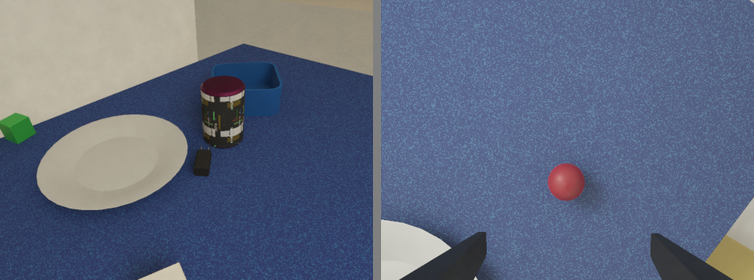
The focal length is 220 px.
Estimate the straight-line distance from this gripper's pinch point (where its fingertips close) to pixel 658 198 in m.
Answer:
0.201

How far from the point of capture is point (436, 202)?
26.3 centimetres

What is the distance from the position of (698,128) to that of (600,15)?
0.175 metres

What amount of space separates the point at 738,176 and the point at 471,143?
31.5cm

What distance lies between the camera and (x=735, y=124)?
10.33 inches

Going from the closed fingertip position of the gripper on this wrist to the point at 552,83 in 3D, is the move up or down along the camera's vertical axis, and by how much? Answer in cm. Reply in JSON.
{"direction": "up", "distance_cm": 11.1}

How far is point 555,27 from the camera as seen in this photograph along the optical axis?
0.262 meters

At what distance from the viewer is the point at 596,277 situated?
0.263 m

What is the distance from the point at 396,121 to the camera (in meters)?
0.263

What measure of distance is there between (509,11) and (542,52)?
6.2 centimetres

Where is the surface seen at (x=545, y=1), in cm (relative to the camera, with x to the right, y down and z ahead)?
(-2.6, -16.2, 26.2)

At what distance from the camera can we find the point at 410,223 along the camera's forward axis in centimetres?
26.3

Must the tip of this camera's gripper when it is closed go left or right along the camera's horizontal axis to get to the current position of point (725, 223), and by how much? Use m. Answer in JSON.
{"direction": "right", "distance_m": 0.185}

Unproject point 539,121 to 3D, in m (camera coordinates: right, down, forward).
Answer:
(-0.033, -0.022, 0.262)

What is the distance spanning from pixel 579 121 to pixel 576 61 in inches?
2.82

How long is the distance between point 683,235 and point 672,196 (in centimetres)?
4.7

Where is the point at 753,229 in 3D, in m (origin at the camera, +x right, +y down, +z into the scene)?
(0.433, 0.210, 0.523)

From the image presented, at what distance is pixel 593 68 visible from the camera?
26.2cm

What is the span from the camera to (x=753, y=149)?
262 millimetres

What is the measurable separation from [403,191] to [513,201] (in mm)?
130

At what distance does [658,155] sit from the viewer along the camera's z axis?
0.262 m

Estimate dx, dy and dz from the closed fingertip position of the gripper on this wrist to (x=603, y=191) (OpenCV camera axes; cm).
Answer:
(4.2, 1.6, 16.8)
